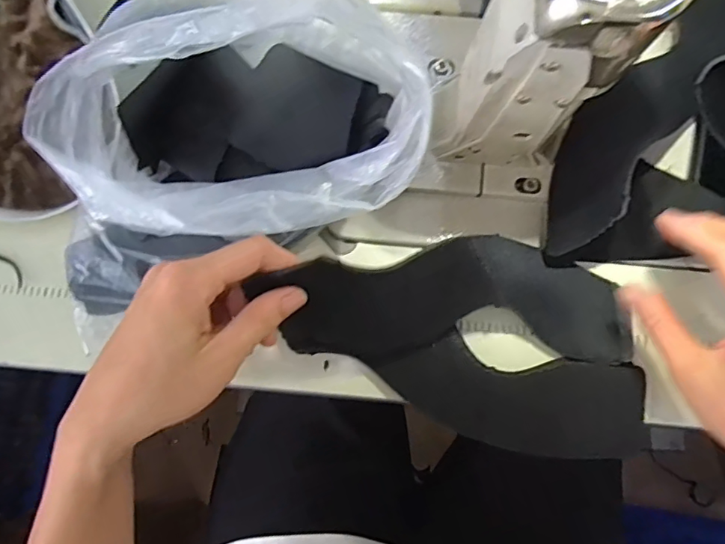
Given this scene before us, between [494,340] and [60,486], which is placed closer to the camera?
[60,486]

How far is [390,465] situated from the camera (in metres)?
0.49

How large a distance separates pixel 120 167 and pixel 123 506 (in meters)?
0.22

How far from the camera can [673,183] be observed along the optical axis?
387mm

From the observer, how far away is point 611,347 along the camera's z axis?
0.37 m

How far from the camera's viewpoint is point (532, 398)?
355 mm

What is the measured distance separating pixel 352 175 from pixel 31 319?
0.817 feet

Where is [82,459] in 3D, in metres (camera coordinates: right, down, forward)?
(-0.136, 0.091, 0.242)

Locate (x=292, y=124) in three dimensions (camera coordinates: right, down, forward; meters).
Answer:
(-0.047, -0.098, 0.354)

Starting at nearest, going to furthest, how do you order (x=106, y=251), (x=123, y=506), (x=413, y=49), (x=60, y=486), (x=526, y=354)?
(x=60, y=486) → (x=123, y=506) → (x=106, y=251) → (x=526, y=354) → (x=413, y=49)

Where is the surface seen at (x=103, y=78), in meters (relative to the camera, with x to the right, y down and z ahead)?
(-0.168, -0.124, 0.340)

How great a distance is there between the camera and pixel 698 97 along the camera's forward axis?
0.38 m

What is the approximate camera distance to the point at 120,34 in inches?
10.61

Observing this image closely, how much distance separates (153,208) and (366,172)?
0.13 metres

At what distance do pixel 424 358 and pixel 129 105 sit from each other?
0.26 meters

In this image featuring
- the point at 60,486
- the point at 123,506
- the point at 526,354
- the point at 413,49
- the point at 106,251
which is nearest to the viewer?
the point at 60,486

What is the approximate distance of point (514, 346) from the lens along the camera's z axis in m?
0.37

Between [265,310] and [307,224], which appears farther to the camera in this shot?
[307,224]

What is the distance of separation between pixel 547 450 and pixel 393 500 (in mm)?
186

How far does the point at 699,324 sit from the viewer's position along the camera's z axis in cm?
37.9

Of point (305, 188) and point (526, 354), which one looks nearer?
point (305, 188)

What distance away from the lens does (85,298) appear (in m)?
0.34

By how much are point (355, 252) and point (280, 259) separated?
10.4 cm
